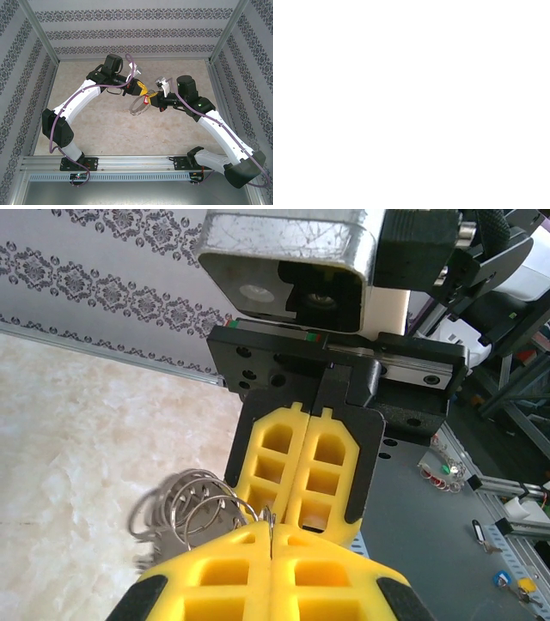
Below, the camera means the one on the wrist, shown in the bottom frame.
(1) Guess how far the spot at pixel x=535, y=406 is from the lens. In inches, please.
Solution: Maybe 131.7 in.
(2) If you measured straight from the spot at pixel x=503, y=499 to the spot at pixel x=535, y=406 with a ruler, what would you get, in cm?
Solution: Just about 330.3 cm.
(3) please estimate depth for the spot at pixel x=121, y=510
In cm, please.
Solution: I'd say 40.8 cm.
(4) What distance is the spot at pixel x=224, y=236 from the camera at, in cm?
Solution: The camera is 7.7 cm from the spot at pixel x=224, y=236.
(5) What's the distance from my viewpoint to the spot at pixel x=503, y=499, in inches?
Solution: The camera is 32.1 in from the spot at pixel x=503, y=499.
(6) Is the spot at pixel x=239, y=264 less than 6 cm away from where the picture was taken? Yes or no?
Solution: No.
